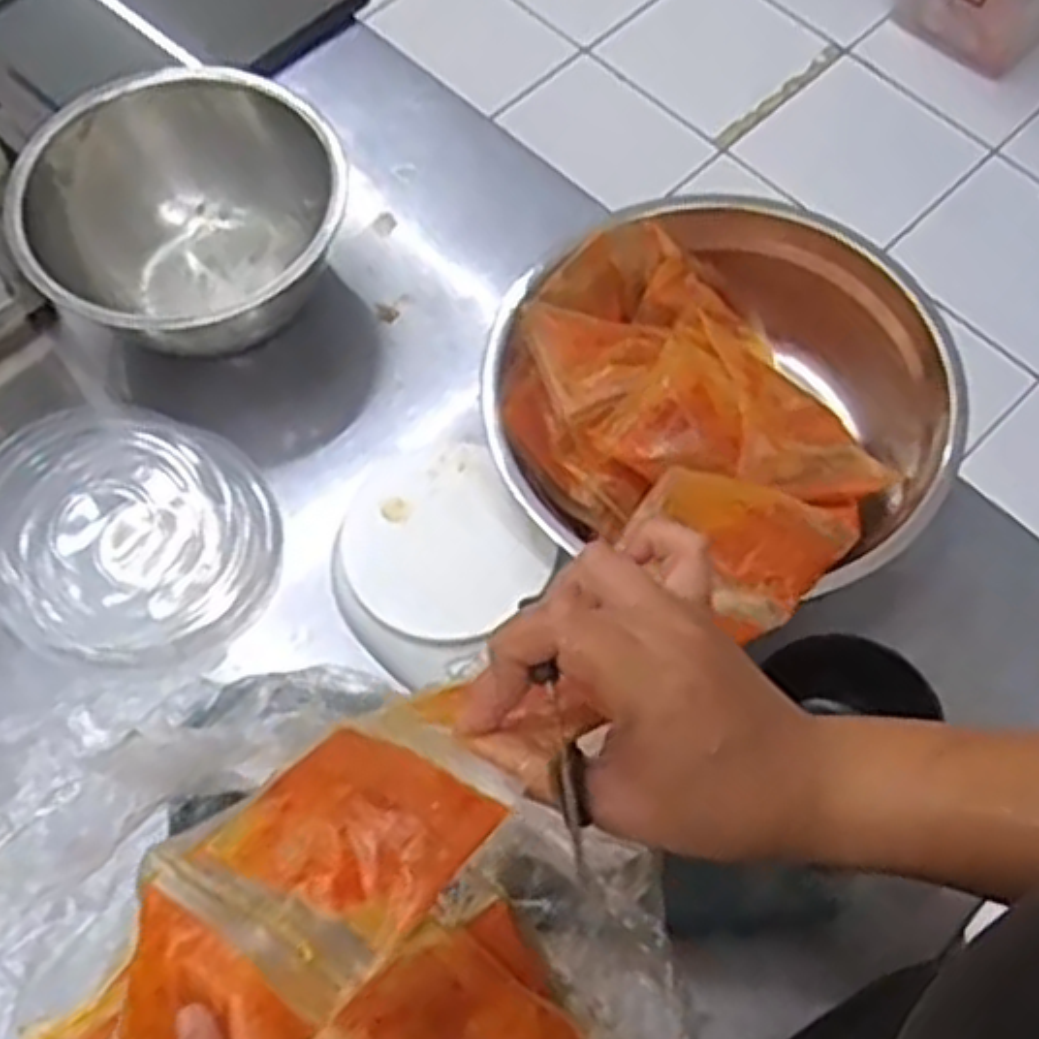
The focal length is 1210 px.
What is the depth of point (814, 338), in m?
0.582
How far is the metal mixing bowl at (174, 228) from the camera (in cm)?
67.5
